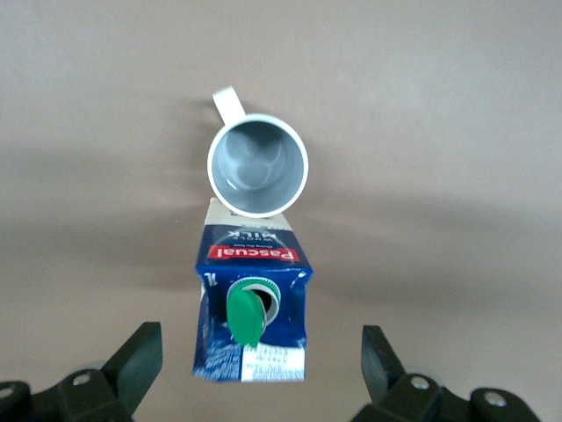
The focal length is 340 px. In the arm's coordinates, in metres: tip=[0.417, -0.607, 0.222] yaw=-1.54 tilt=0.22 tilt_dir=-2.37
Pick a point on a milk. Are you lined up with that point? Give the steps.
Milk: pixel (254, 308)
Where the gripper would land: (259, 326)
Offset right in the picture ~ -0.003 m
Offset up in the picture ~ 0.009 m
Picture right, in the arm's axes = (cos(yaw), sin(yaw)) = (cos(-1.54), sin(-1.54)) = (0.031, -1.000)
Picture up, in the arm's axes = (-sin(yaw), cos(yaw)) = (1.000, 0.031)
Move = offset right * picture right + offset up * picture up = -0.003 * (0.031, -1.000) + 0.009 * (1.000, 0.031) = (0.009, 0.003) m
New position = tip + move = (0.417, -0.607) + (0.009, 0.003) = (0.426, -0.604) m
Distance to move = sqrt(0.009**2 + 0.003**2) = 0.009 m
Lined up (within 0.02 m)? 0.009 < 0.02, so yes
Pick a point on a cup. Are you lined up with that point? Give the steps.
Cup: pixel (257, 165)
Where the gripper would land: (259, 326)
Offset right in the picture ~ 0.017 m
Offset up in the picture ~ 0.063 m
Picture right, in the arm's axes = (cos(yaw), sin(yaw)) = (cos(-1.54), sin(-1.54)) = (0.031, -1.000)
Picture up, in the arm's axes = (-sin(yaw), cos(yaw)) = (1.000, 0.031)
Move = offset right * picture right + offset up * picture up = 0.017 * (0.031, -1.000) + 0.063 * (1.000, 0.031) = (0.064, -0.015) m
New position = tip + move = (0.417, -0.607) + (0.064, -0.015) = (0.481, -0.622) m
Distance to move = sqrt(0.064**2 + (-0.015)**2) = 0.066 m
Lined up (within 0.02 m)? 0.066 >= 0.02, so no
